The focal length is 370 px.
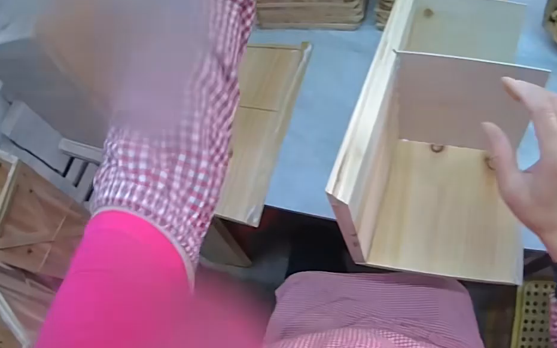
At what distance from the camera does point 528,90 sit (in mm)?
240

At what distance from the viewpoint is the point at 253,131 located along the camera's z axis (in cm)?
63.2

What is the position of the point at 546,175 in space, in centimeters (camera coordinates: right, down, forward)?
(20.3, 0.5, 22.8)

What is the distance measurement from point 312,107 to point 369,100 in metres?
0.303

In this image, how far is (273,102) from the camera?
649 millimetres

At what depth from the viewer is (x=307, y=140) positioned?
2.042ft

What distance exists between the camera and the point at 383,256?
1.554ft

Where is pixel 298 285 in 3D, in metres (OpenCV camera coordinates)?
(0.032, 0.210, 0.677)

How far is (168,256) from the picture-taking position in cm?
22.5

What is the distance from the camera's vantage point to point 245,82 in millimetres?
670

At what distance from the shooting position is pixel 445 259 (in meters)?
0.447

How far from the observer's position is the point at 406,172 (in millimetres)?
514

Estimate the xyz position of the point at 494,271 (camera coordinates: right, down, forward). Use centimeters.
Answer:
(28.1, 13.7, 42.0)
